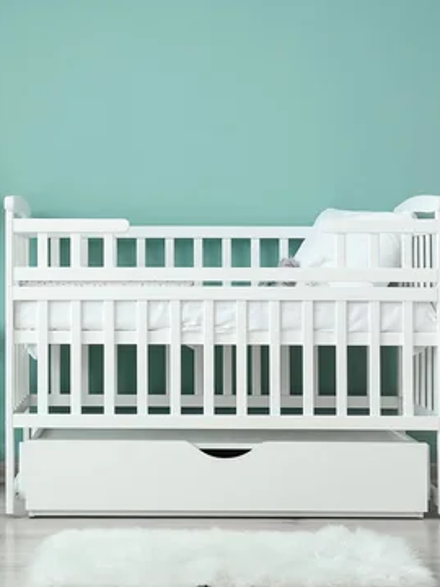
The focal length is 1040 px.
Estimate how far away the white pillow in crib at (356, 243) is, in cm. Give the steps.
Edge pixels: (294, 255), (400, 254)
Real size ≈ 28.7 cm
Size in the image = √((400 − 294)² + (255 − 254)²) = 106 px
Distance from the camera = focal length × real size ÷ size in the image = 1040 × 28.7 ÷ 106 = 281.6 cm
